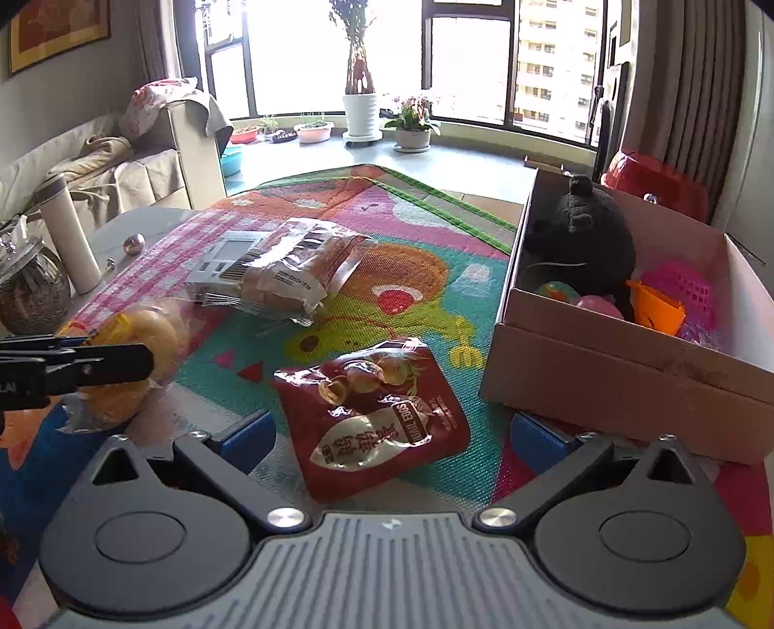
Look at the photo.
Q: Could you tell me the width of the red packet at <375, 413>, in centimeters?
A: 7.7 cm
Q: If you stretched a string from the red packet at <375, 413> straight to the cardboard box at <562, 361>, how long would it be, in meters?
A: 0.086 m
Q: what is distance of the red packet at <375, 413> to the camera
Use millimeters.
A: 158 mm
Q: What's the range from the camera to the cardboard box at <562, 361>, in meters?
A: 0.143 m
